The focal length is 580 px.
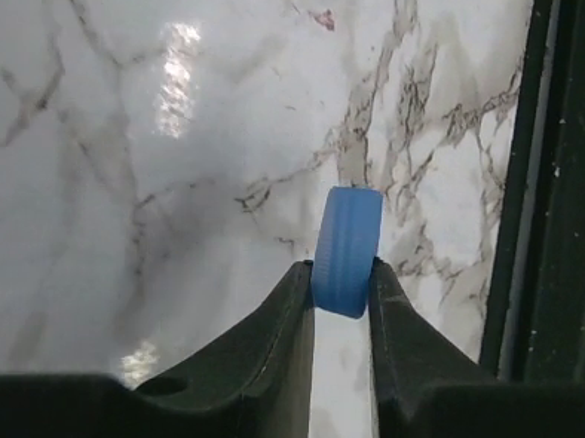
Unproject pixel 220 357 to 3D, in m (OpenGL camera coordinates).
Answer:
(-0.011, -0.022, -0.095)

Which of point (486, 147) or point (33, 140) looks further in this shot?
point (486, 147)

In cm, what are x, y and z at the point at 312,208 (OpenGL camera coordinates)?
(0.8, 0.4, -21.0)

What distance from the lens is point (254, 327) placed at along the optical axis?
0.11 m

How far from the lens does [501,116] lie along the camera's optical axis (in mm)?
255

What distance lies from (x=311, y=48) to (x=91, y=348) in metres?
0.12

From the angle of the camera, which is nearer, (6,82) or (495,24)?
(6,82)

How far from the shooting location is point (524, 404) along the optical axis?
0.04 metres

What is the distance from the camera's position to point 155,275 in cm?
18.5

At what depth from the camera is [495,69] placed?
251 mm

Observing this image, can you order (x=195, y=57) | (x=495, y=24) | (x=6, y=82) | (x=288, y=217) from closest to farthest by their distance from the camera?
(x=6, y=82) < (x=195, y=57) < (x=288, y=217) < (x=495, y=24)

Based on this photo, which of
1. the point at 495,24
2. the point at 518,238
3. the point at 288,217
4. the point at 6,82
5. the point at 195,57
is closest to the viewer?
the point at 6,82

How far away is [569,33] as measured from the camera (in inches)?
11.05

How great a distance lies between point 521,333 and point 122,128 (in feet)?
0.69

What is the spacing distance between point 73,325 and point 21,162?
1.88 inches

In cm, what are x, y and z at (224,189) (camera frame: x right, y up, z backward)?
(-2.1, 1.0, -19.3)

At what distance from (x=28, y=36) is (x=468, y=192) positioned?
17.4cm

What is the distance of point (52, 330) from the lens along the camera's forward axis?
0.17m

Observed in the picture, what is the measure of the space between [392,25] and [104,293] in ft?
0.46

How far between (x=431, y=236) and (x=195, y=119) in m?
0.11

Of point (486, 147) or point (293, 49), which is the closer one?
point (293, 49)

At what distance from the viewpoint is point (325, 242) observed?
0.435 ft

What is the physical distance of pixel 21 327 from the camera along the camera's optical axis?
0.17 metres
